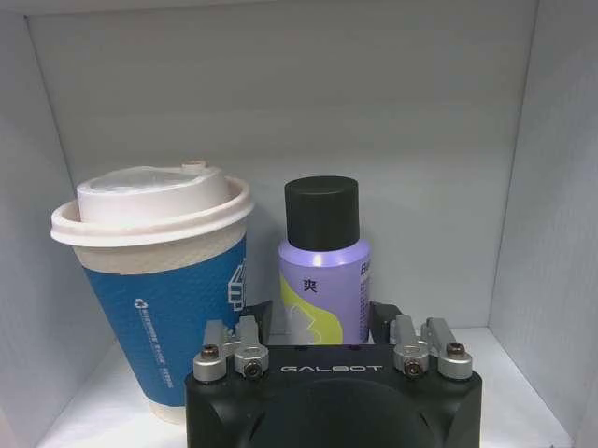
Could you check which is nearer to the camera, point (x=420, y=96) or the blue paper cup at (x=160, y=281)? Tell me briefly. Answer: Going with the blue paper cup at (x=160, y=281).
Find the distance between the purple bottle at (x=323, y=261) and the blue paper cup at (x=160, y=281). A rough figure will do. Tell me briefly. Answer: 70 millimeters
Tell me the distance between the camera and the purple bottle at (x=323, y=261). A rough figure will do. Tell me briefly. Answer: About 164 millimeters from the camera.
